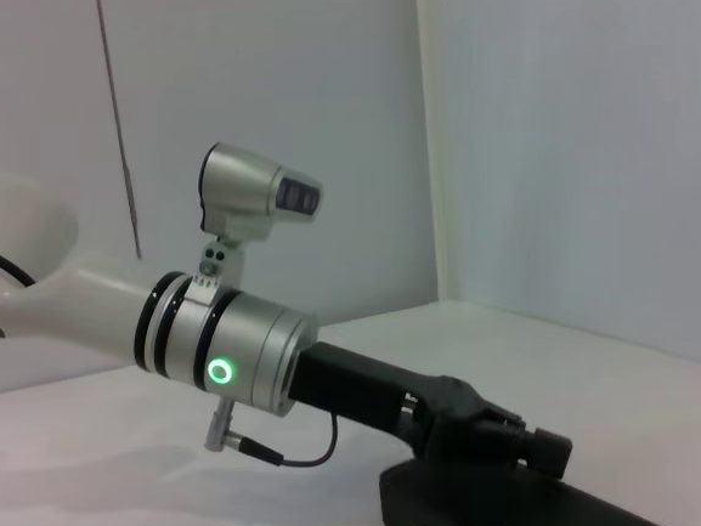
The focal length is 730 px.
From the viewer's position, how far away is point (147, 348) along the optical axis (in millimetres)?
388

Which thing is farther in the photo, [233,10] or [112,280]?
[233,10]

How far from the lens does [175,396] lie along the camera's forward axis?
0.673 meters

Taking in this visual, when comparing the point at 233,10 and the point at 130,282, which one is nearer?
the point at 130,282

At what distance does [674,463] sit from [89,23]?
2.054ft

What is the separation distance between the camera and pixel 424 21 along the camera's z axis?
2.896 ft

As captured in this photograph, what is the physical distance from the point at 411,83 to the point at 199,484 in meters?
0.573

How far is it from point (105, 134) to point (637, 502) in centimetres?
57.7

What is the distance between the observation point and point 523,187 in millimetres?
796

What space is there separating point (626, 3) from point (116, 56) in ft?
1.553

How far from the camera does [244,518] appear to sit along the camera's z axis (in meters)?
0.438

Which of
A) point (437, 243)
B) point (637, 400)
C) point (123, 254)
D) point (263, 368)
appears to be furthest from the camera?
point (437, 243)

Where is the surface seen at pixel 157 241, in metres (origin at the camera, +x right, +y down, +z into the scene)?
(-0.202, -0.023, 0.776)

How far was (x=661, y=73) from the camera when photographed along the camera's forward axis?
615 mm

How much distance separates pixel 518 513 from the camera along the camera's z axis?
1.217 feet

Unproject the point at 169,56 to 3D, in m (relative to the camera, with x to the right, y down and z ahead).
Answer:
(-0.182, -0.208, 0.752)

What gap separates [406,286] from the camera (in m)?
0.943

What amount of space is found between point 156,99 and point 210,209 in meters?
0.379

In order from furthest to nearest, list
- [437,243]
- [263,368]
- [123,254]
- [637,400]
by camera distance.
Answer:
[437,243] → [123,254] → [637,400] → [263,368]

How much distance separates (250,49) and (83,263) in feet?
1.497

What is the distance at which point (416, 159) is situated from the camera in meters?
0.919

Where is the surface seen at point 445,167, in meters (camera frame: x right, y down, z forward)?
(0.118, -0.120, 0.915)
